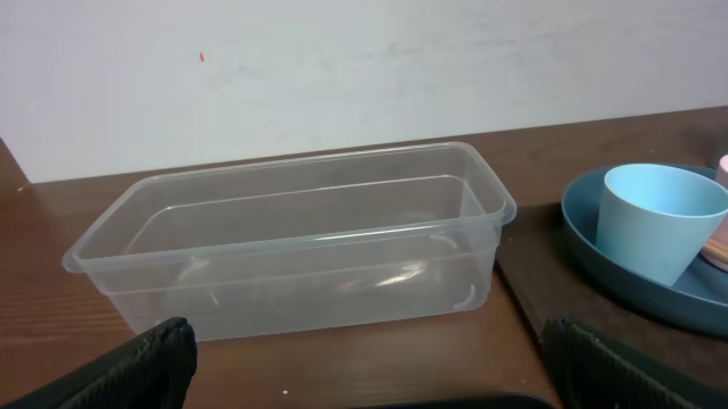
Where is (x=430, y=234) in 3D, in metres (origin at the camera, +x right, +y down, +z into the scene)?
(0.042, 0.019, 0.242)

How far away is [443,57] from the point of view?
534 mm

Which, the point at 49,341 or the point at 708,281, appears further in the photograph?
the point at 49,341

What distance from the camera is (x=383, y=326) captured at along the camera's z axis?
296 millimetres

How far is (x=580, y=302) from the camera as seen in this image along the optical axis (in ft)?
0.97

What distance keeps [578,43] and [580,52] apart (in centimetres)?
1.5

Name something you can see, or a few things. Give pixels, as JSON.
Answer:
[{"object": "clear tub", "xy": [297, 243]}]

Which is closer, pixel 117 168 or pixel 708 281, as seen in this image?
pixel 708 281

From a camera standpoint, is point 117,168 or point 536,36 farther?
point 117,168

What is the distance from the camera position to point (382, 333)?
29.1 cm

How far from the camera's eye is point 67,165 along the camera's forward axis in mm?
574

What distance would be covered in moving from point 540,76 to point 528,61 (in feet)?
0.11

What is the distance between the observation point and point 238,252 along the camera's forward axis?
238mm

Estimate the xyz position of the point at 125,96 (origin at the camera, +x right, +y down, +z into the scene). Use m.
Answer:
(-0.348, -0.158, 0.528)

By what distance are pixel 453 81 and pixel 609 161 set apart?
24.0 cm

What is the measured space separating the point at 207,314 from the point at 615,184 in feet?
1.09

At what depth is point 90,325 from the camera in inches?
12.88

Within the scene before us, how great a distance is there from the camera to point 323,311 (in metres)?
0.28
